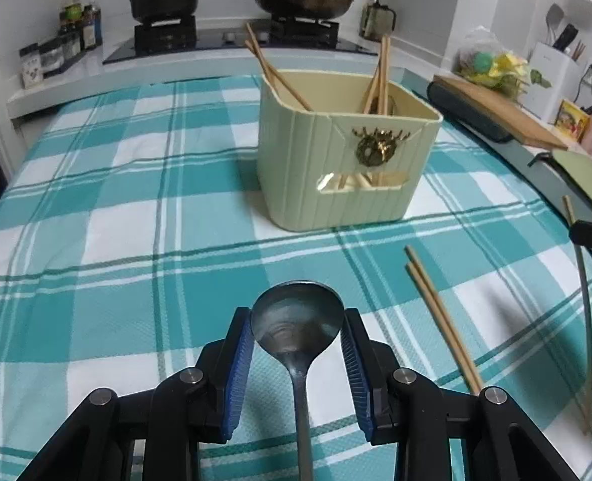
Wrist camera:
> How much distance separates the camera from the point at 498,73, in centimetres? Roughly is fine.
about 67 cm
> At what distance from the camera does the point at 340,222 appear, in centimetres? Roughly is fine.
about 31 cm
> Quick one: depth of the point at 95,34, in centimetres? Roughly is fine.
about 72 cm
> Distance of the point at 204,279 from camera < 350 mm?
yes
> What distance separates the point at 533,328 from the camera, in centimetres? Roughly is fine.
about 24 cm
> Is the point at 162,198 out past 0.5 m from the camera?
no
